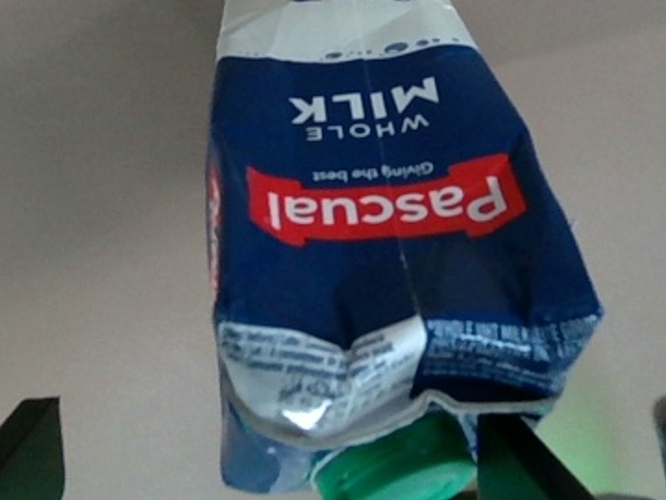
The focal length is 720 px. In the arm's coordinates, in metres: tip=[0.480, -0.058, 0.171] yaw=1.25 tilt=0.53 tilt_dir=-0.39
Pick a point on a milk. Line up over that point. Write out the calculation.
Milk: at (370, 215)
Spot straight below the gripper: (273, 406)
Error right in the picture ≈ 0.021 m
Error up in the picture ≈ 0.052 m
Picture right, in the arm's axes = (cos(yaw), sin(yaw)) = (cos(1.25), sin(1.25)) = (0.315, 0.949)
Picture up, in the arm's axes = (-sin(yaw), cos(yaw)) = (-0.949, 0.315)
Move = error right × picture right + error up × picture up = 0.021 × (0.315, 0.949) + 0.052 × (-0.949, 0.315) = (-0.043, 0.036) m
Target = tip + move = (0.480, -0.058) + (-0.043, 0.036) = (0.437, -0.022) m
Distance to move = √((-0.043)² + 0.036²) = 0.056 m
Lined up before the move (within 0.02 m)? 0.056 ≥ 0.02, so no
